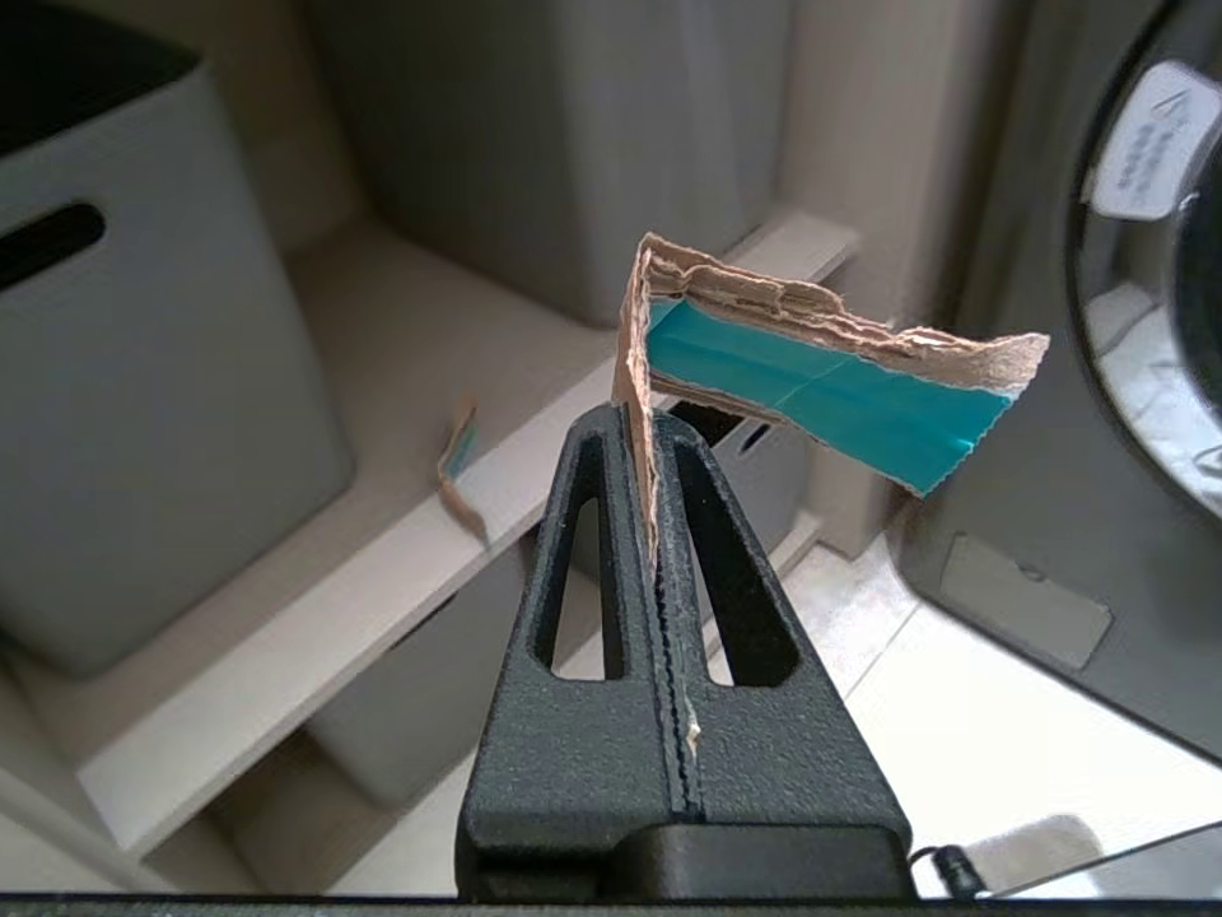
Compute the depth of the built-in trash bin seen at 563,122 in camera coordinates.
549 millimeters.
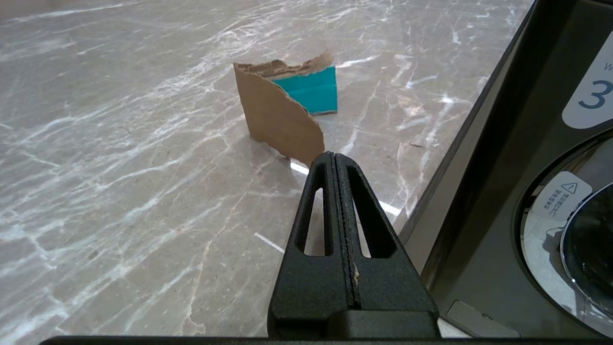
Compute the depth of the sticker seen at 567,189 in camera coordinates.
497 millimeters.
